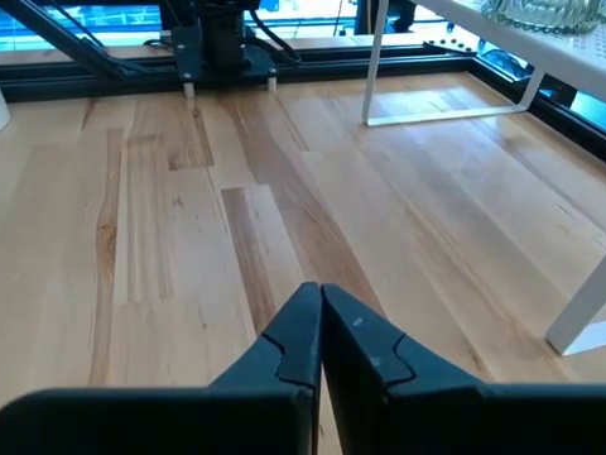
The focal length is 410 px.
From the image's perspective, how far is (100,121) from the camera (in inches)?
17.57

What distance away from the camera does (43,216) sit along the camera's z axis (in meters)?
0.325

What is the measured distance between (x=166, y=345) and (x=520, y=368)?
0.713 feet

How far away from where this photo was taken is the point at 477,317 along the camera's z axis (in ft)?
0.919

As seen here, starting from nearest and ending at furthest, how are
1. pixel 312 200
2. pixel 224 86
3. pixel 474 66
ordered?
pixel 312 200, pixel 224 86, pixel 474 66

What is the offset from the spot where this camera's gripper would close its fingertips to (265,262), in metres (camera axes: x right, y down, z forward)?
(-0.034, 0.007, 0.196)

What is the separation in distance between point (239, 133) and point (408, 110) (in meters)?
0.215

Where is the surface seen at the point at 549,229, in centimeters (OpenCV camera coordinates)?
(21.1, 0.2, 35.6)

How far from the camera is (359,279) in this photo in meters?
0.299

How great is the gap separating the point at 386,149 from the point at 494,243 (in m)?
0.154

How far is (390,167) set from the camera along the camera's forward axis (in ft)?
1.359

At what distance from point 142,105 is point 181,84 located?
0.059 m

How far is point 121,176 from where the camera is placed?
374 millimetres

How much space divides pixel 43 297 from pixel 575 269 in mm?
388

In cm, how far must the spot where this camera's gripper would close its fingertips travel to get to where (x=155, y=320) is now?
18.6

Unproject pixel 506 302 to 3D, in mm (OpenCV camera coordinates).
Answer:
(143, 53, 292)

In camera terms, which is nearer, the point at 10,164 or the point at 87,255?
the point at 87,255

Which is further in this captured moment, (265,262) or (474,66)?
(474,66)

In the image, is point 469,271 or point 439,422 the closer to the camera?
point 439,422

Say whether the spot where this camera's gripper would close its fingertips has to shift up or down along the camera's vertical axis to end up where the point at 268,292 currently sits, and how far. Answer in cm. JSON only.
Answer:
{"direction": "down", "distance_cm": 2.6}

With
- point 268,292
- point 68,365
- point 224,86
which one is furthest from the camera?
point 224,86

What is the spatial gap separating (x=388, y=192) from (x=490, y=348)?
16.6 centimetres

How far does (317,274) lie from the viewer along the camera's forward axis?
29.9 centimetres

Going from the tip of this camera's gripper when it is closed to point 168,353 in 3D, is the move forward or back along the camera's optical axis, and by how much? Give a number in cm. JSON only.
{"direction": "forward", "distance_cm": 13.4}

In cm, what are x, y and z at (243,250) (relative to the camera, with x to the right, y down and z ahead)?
(-4.6, 1.8, 31.3)

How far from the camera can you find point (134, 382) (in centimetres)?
22.8

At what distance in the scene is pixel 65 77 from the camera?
1.586 ft
